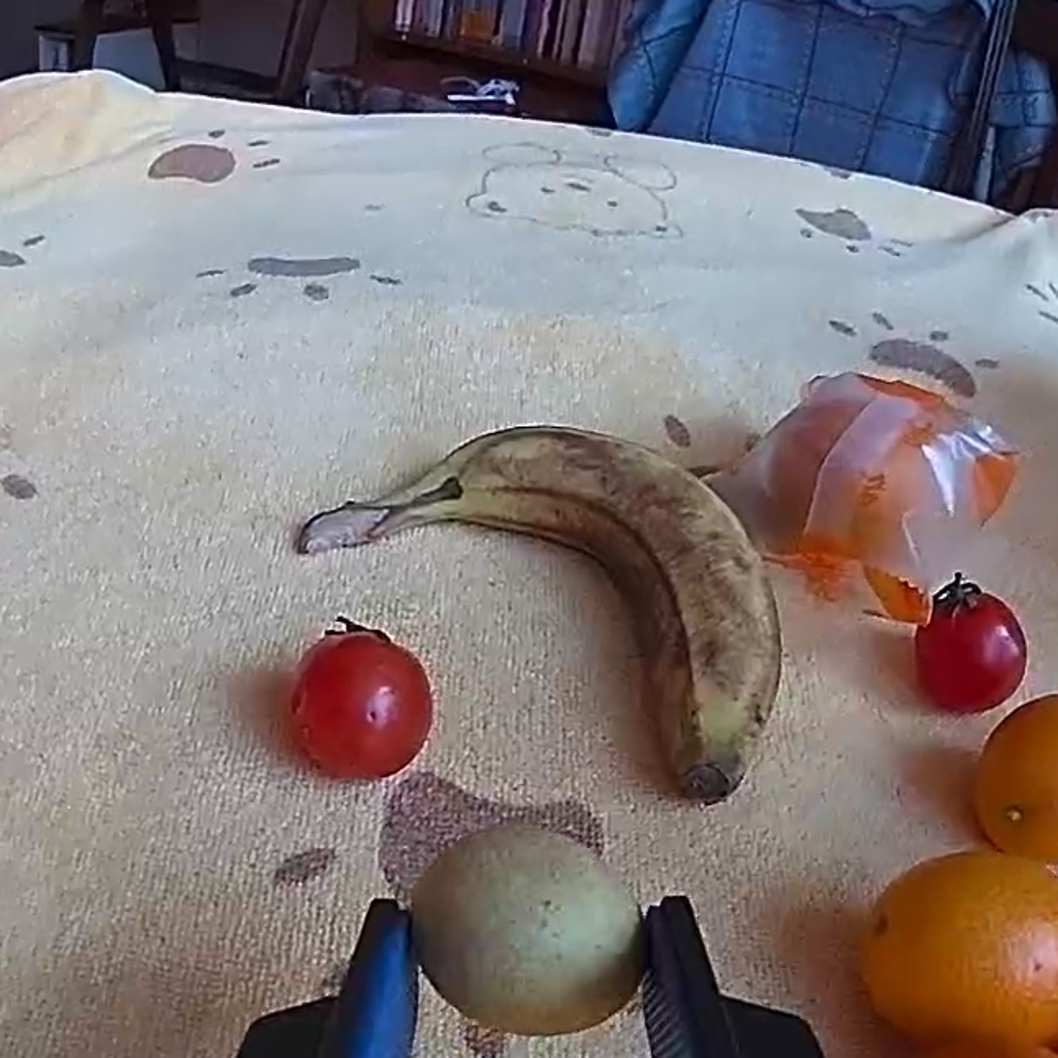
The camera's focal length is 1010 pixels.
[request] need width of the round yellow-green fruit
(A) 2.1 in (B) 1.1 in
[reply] (B)
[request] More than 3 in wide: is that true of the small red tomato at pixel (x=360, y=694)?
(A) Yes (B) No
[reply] (B)
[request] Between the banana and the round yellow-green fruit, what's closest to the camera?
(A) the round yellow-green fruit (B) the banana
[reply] (A)
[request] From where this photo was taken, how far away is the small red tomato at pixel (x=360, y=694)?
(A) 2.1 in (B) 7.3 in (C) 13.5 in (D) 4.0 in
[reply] (B)
